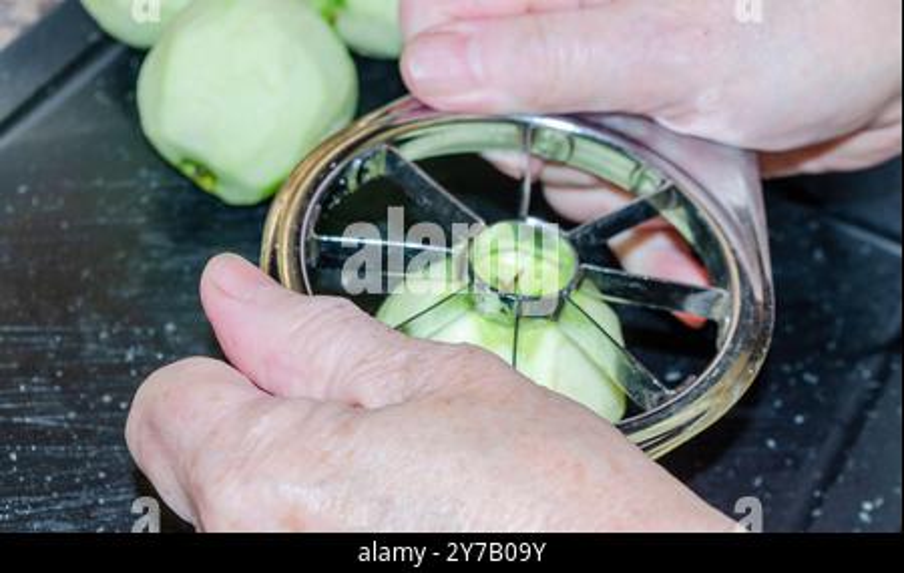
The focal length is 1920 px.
> Tell me the distance between the camera and the apple slicer. Give it in cm. No need to be exact. Just the number.
42
> Tell me the distance between the camera and the peeled green apple at 539,338. Give it in cm. No need to be exact. Just the number.
40
> Tell me the distance between the camera and the circular metal rim. Give it in cm. No need to be exact. Just the number.
38
> Tell me the distance between the camera and the slicer spoke at 659,294. Give it in cm. No need to be exact. Just the number.
42
> distance from the peeled green apple at 539,338 to the slicer spoke at 659,294? Give it in cm. No need to be exact. Just the number.
3
